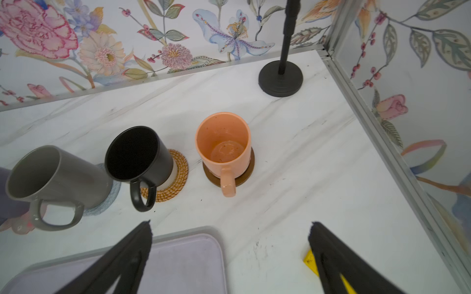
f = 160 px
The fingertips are 8.6 in off the work surface.
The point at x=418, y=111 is 1.3 in above the work surface.
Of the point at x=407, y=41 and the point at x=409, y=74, the point at x=409, y=74 is lower.
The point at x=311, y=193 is 0.0 in above the work surface.
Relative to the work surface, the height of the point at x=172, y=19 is 4.8 in.
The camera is 12.8 in above the work surface.
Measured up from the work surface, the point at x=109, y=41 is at 4.0 in.
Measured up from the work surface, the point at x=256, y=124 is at 0.0 in.
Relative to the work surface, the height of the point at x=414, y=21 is 4.8 in.
